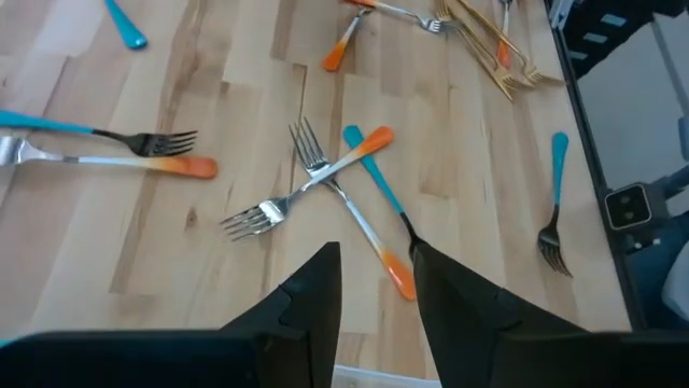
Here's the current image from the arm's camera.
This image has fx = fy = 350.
If the items were numbered upward starting from the bottom of the picture, which of the orange handle at [403, 276] or the teal-handled fork at [352, 135] gets the larger number?
A) the teal-handled fork
B) the orange handle
Answer: A
If the photo were read like a map with north at the top, which of the orange handle at [403, 276] or the teal-handled fork at [352, 135] would be further north?
A) the orange handle
B) the teal-handled fork
Answer: B
